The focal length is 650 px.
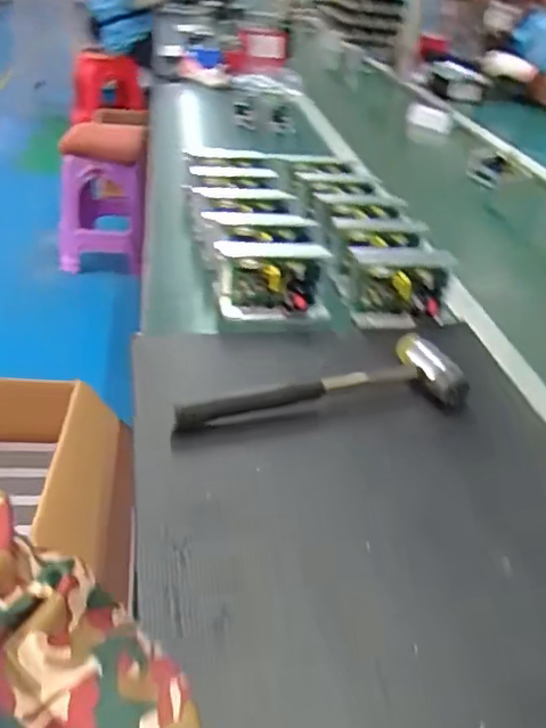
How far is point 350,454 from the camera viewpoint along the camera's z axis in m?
0.603

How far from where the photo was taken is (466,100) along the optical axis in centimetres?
208.6

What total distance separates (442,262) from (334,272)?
0.493 ft

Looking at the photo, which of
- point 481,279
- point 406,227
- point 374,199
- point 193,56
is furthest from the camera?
point 193,56

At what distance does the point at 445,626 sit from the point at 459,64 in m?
1.959

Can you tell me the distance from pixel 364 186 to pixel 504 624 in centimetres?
72.0

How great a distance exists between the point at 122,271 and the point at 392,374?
194.0 cm

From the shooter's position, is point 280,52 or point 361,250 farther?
point 280,52

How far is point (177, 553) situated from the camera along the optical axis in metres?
0.481

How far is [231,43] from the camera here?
2004mm

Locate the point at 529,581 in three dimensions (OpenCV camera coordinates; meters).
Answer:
(0.200, 0.169, 0.507)

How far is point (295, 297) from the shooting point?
76.6 cm

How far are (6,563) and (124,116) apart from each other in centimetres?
262.3

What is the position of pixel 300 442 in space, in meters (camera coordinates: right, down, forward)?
(0.026, 0.073, 0.613)

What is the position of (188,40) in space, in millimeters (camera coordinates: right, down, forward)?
(-286, -1100, 2201)

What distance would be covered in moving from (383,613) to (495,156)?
3.687 feet

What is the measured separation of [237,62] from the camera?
1.984 meters

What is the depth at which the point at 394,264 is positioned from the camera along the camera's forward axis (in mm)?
799

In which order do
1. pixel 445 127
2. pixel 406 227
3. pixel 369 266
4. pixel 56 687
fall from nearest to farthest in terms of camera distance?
pixel 56 687 < pixel 369 266 < pixel 406 227 < pixel 445 127

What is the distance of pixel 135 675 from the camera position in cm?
30.2

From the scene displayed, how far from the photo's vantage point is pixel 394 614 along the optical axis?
52.5cm

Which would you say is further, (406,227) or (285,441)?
(406,227)

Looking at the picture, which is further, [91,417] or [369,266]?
[91,417]
